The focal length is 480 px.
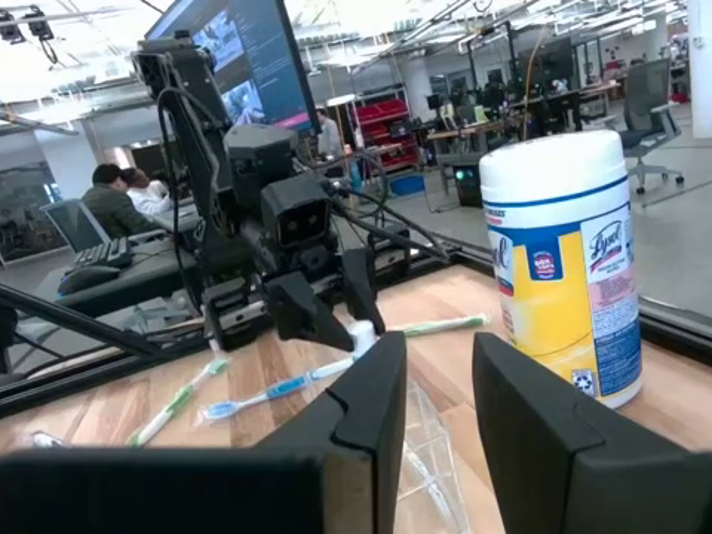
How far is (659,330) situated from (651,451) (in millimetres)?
462

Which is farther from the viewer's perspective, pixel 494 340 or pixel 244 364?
pixel 244 364

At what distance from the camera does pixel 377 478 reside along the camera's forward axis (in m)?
0.06

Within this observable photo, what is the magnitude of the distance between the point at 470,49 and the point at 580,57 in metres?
1.25

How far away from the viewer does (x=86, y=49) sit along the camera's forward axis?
17.867 ft

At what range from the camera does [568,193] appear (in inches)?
12.62

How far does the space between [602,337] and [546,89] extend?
5.41m

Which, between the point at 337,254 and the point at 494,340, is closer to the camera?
the point at 494,340

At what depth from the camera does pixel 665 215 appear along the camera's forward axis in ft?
11.74

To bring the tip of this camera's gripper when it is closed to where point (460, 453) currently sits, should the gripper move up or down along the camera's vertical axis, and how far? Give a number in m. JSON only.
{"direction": "down", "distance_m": 0.128}

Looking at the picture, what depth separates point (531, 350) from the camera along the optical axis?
1.235 feet

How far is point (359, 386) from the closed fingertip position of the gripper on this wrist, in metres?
0.04

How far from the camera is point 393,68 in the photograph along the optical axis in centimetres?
585.1

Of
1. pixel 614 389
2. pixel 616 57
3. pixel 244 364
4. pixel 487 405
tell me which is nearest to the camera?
pixel 487 405

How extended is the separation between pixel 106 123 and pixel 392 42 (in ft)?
11.13

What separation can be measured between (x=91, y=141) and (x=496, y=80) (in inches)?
181.87

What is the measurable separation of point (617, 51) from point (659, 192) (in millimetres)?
2311

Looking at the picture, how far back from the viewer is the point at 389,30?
5.70 meters

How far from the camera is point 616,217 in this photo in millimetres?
331

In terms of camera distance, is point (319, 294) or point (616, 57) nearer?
point (319, 294)

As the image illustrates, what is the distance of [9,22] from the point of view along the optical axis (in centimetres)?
514.5

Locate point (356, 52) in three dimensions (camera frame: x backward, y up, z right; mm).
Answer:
(-5699, 2531, 18)

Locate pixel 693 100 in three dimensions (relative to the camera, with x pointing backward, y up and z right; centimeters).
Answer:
(-542.5, 199.9, 403.5)

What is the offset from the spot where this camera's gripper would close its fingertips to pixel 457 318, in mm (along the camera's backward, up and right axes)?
(-507, -47, 113)

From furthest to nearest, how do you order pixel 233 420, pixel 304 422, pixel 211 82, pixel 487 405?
pixel 211 82, pixel 233 420, pixel 487 405, pixel 304 422

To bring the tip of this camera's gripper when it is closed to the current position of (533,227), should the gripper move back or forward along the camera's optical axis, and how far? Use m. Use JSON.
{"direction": "forward", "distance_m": 0.228}

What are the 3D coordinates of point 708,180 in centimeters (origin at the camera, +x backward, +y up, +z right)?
(-415.9, 79.9, 323.8)
